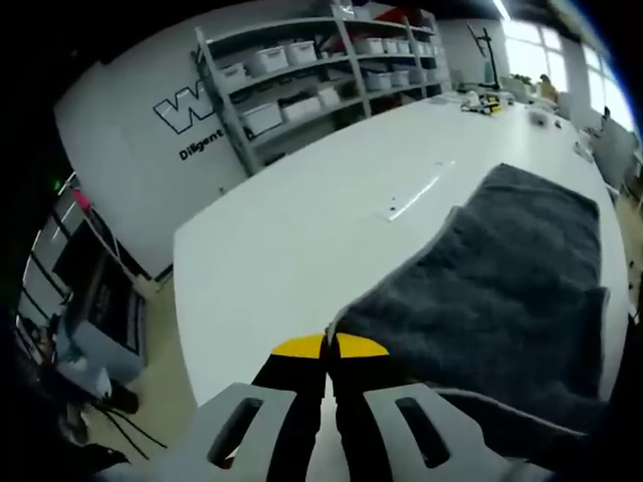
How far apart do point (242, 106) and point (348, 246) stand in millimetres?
2400

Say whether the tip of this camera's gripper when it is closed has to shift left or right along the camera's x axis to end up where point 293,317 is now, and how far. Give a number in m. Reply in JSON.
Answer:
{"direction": "left", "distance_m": 0.042}

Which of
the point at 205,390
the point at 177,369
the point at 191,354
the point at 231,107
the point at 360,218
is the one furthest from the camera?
the point at 231,107

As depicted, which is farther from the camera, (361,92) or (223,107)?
(361,92)

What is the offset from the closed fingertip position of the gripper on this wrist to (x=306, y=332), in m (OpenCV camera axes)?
(-0.022, 0.073, 0.141)

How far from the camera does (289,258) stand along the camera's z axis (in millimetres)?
381

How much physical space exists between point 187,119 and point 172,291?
70.69 inches

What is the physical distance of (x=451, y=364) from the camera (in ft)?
0.554

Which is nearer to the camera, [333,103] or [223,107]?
[223,107]

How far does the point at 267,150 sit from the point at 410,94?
9.466 feet

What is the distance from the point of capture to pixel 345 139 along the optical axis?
803 mm

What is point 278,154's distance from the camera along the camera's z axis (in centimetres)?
241.4

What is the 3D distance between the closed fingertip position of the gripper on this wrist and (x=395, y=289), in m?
0.174

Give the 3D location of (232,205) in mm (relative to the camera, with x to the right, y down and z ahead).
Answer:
(-305, -115, 647)

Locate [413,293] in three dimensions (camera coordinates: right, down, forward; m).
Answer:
(0.115, 0.070, 0.256)

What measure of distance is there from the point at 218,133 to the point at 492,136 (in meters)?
2.404

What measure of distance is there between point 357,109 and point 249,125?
63.53 inches

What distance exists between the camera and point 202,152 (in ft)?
6.244

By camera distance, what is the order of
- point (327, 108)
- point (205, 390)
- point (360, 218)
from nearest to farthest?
1. point (205, 390)
2. point (360, 218)
3. point (327, 108)

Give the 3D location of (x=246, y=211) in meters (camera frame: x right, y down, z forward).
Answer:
(-0.225, -0.083, 0.577)

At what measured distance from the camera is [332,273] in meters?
0.329

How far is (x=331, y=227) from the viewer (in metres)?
0.411

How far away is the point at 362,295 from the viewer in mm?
282

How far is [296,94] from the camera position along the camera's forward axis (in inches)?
87.20

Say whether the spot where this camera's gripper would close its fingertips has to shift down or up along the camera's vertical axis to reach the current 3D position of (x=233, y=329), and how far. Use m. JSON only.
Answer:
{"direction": "down", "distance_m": 0.093}

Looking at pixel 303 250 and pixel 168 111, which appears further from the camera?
pixel 168 111

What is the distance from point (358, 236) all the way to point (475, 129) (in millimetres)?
737
